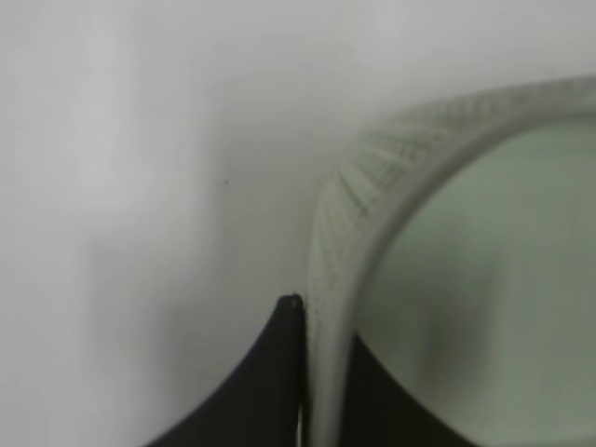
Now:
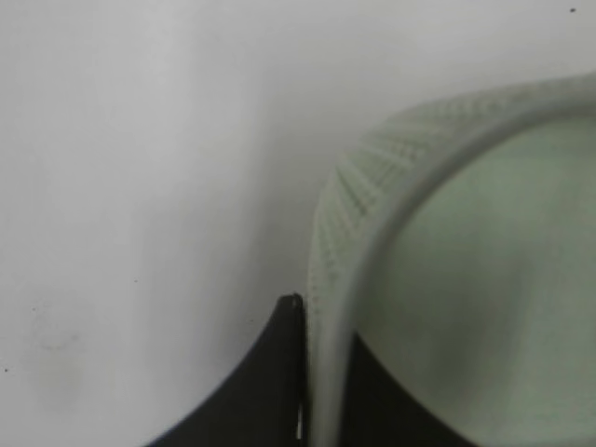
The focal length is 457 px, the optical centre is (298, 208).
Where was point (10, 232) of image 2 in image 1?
out of view
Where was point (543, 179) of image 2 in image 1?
out of view
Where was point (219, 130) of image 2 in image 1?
out of view
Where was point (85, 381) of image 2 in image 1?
out of view
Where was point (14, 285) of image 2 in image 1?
out of view
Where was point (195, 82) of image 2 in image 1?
out of view
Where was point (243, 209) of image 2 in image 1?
out of view
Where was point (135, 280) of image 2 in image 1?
out of view
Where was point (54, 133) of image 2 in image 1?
out of view
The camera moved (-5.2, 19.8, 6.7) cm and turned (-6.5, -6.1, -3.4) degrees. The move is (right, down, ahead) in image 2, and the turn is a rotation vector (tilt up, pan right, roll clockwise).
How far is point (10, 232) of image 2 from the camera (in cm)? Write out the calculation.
Same point in image 1: out of view, so can't triangulate
Estimated depth: about 20.5 cm
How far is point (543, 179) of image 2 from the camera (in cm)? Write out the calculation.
Same point in image 1: out of view, so can't triangulate
Estimated depth: about 17.2 cm
